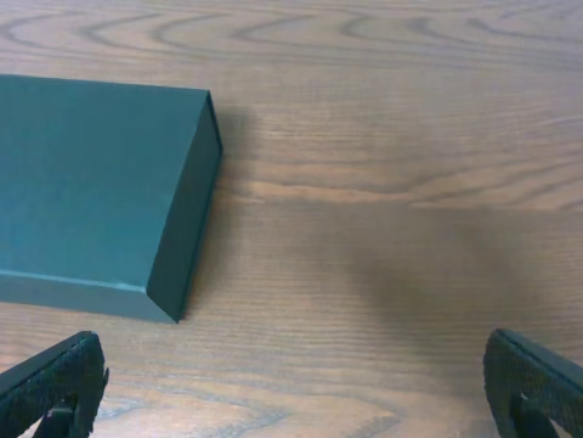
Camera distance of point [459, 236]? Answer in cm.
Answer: around 35.8 cm
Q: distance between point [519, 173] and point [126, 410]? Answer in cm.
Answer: around 40.9 cm
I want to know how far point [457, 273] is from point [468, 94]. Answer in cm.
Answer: around 21.9 cm
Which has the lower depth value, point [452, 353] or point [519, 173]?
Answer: point [452, 353]
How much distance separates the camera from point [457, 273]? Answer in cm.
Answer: around 34.2 cm
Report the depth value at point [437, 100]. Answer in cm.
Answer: around 43.7 cm
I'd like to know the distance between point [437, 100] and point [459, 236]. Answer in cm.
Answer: around 16.8 cm
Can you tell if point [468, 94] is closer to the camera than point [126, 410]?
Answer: nope
